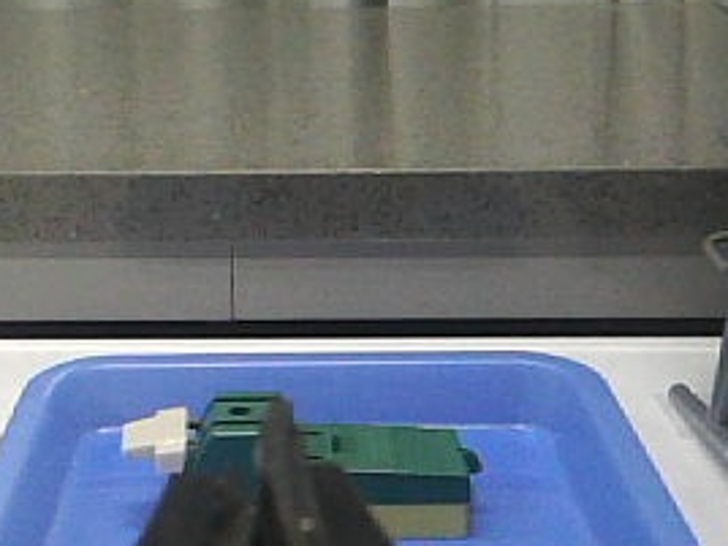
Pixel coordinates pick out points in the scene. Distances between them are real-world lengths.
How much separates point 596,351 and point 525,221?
78mm

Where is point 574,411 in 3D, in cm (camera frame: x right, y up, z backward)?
(9.2, -6.1, -60.0)

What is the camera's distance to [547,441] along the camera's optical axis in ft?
1.999

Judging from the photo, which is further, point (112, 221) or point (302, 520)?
point (112, 221)

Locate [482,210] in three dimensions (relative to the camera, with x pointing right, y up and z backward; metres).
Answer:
(0.063, 0.033, -0.717)

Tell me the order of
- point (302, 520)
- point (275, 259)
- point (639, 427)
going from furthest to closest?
point (275, 259) → point (639, 427) → point (302, 520)

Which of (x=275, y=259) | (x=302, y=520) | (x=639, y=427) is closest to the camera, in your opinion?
(x=302, y=520)

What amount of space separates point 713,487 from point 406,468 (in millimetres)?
146

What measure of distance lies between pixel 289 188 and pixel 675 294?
21.9cm

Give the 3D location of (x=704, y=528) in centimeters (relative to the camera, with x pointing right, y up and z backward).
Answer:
(13.6, -10.3, -55.4)

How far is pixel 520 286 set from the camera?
2.423ft

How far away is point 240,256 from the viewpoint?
72.3cm

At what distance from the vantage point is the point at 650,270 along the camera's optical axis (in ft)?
2.415

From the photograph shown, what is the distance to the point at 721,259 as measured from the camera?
25.05 inches

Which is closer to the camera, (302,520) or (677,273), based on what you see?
(302,520)

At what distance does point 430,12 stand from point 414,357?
61.7 centimetres

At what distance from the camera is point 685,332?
75.0 cm

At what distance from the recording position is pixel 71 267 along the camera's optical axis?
2.362 ft

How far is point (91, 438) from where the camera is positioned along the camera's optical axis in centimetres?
60.4

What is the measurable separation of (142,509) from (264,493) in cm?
44.8

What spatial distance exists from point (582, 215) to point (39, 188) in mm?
290

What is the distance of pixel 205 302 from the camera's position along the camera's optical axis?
734mm
